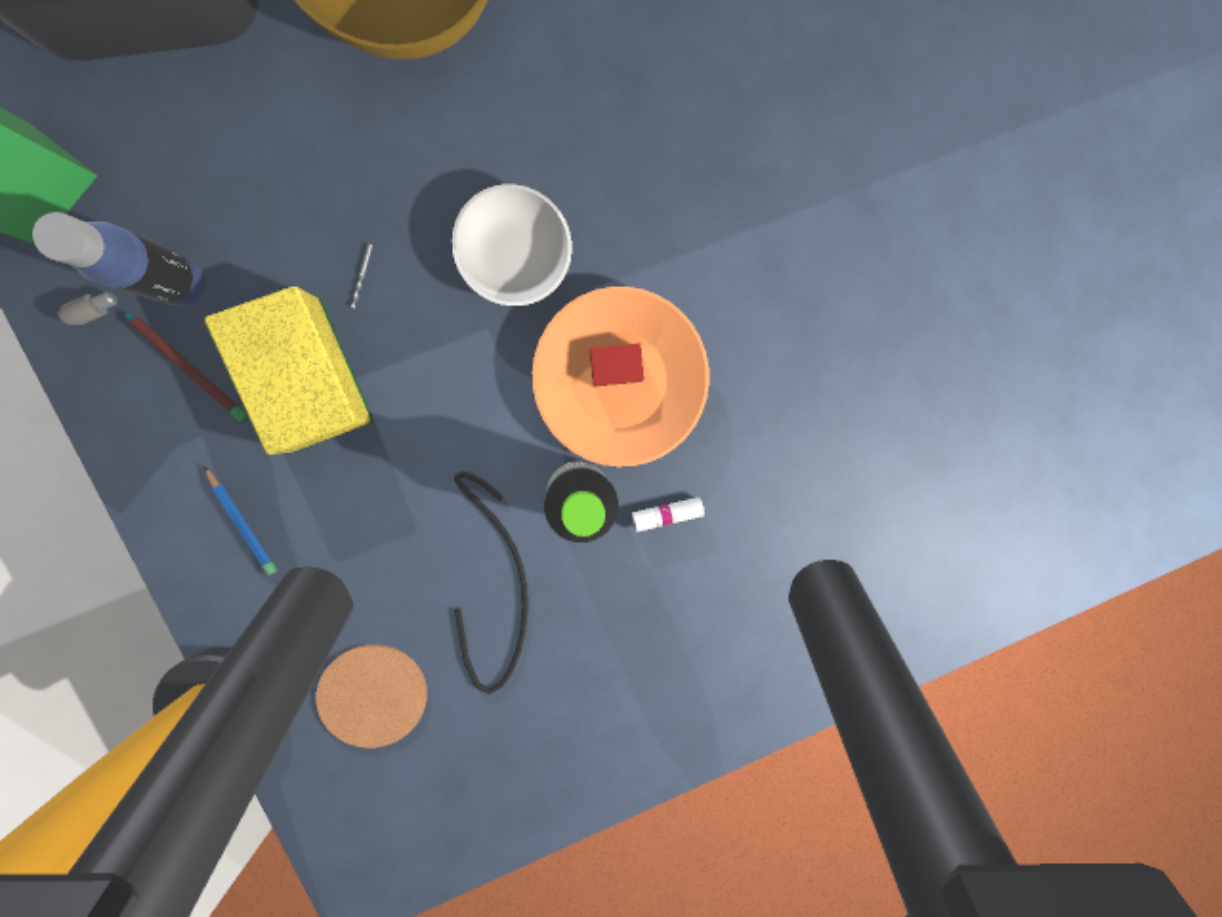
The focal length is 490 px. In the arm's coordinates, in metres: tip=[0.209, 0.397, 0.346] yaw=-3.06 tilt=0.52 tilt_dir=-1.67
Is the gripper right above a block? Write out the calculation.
Block: pixel (617, 363)
Where the gripper would land: (563, 460)
Offset right in the picture ~ 0.049 m
Offset up in the picture ~ 0.085 m
Picture right, in the arm's axes = (cos(yaw), sin(yaw)) = (cos(-3.06), sin(-3.06)) = (-0.997, -0.082)
Picture up, in the arm's axes = (-sin(yaw), cos(yaw)) = (0.082, -0.997)
Move = offset right * picture right + offset up * picture up = 0.049 * (-0.997, -0.082) + 0.085 * (0.082, -0.997) = (-0.042, -0.089) m
New position = tip + move = (0.209, 0.397) + (-0.042, -0.089) = (0.167, 0.308) m
Length of the move = sqrt((-0.042)**2 + (-0.089)**2) = 0.098 m
Lined up (within 0.02 m)? 0.098 >= 0.02, so no
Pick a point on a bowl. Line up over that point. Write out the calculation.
Bowl: pixel (512, 245)
Where the gripper would land: (563, 460)
Offset right in the picture ~ -0.040 m
Offset up in the picture ~ 0.190 m
Picture right, in the arm's axes = (cos(yaw), sin(yaw)) = (cos(-3.06), sin(-3.06)) = (-0.997, -0.082)
Picture up, in the arm's axes = (-sin(yaw), cos(yaw)) = (0.082, -0.997)
Move = offset right * picture right + offset up * picture up = -0.040 * (-0.997, -0.082) + 0.190 * (0.082, -0.997) = (0.055, -0.186) m
New position = tip + move = (0.209, 0.397) + (0.055, -0.186) = (0.264, 0.211) m
Length of the move = sqrt(0.055**2 + (-0.186)**2) = 0.194 m
Lined up already (within 0.02 m)? 0.194 >= 0.02, so no
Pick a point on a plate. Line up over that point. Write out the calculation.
Plate: pixel (631, 407)
Where the gripper would land: (563, 460)
Offset right in the picture ~ 0.063 m
Offset up in the picture ~ 0.047 m
Picture right, in the arm's axes = (cos(yaw), sin(yaw)) = (cos(-3.06), sin(-3.06)) = (-0.997, -0.082)
Picture up, in the arm's axes = (-sin(yaw), cos(yaw)) = (0.082, -0.997)
Move = offset right * picture right + offset up * picture up = 0.063 * (-0.997, -0.082) + 0.047 * (0.082, -0.997) = (-0.059, -0.052) m
New position = tip + move = (0.209, 0.397) + (-0.059, -0.052) = (0.150, 0.345) m
Length of the move = sqrt((-0.059)**2 + (-0.052)**2) = 0.079 m
Lined up already (within 0.02 m)? 0.079 >= 0.02, so no
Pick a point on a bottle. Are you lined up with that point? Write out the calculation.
Bottle: pixel (581, 501)
Where the gripper would land: (563, 460)
Offset right in the picture ~ 0.011 m
Offset up in the picture ~ -0.019 m
Picture right, in the arm's axes = (cos(yaw), sin(yaw)) = (cos(-3.06), sin(-3.06)) = (-0.997, -0.082)
Picture up, in the arm's axes = (-sin(yaw), cos(yaw)) = (0.082, -0.997)
Move = offset right * picture right + offset up * picture up = 0.011 * (-0.997, -0.082) + (-0.019) * (0.082, -0.997) = (-0.013, 0.018) m
New position = tip + move = (0.209, 0.397) + (-0.013, 0.018) = (0.196, 0.415) m
Length of the move = sqrt((-0.013)**2 + 0.018**2) = 0.022 m
Lined up (within 0.02 m)? 0.022 >= 0.02, so no
